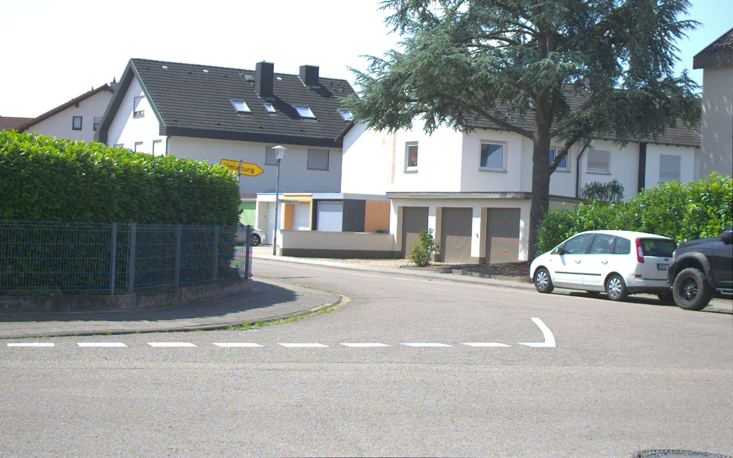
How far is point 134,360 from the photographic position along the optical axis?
12.6m

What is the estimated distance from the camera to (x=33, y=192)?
1833 centimetres

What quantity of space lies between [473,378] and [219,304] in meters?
10.2

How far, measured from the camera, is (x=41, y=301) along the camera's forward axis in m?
18.2

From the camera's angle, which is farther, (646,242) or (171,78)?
(171,78)

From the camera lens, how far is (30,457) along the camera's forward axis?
7.52m

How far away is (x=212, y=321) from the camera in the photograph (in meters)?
18.6

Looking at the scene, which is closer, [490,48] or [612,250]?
[612,250]

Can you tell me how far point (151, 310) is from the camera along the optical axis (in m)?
19.4

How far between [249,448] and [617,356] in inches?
305

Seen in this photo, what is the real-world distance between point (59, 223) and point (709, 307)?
1359cm

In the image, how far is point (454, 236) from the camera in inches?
2006

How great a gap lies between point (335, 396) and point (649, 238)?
20.2m

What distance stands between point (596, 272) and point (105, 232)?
14273 millimetres

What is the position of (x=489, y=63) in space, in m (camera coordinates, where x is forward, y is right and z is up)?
(37.61, 3.60, 4.58)

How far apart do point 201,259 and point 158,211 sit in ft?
7.34

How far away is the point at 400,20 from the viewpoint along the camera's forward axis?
42918 millimetres

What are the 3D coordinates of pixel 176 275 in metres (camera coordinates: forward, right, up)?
(21.83, -3.14, -0.85)

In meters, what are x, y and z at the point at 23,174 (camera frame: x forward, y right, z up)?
(18.30, -4.76, 0.68)

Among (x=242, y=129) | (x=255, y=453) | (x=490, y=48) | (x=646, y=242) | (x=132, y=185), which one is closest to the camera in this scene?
(x=255, y=453)

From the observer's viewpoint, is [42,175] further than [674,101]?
No

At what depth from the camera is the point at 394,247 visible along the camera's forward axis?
53.3 m

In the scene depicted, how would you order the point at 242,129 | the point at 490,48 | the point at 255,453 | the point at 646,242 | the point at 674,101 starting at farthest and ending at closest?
the point at 242,129 > the point at 674,101 > the point at 490,48 > the point at 646,242 > the point at 255,453
